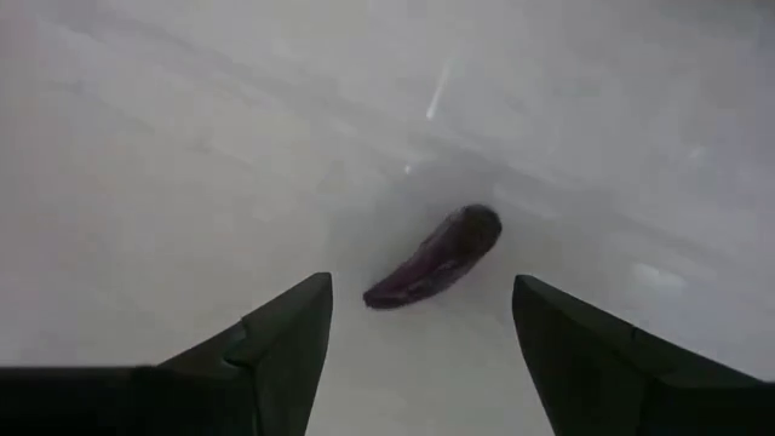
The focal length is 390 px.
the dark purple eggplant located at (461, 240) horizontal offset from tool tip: right 1.5 cm
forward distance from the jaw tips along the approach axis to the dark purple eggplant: 3.0 cm
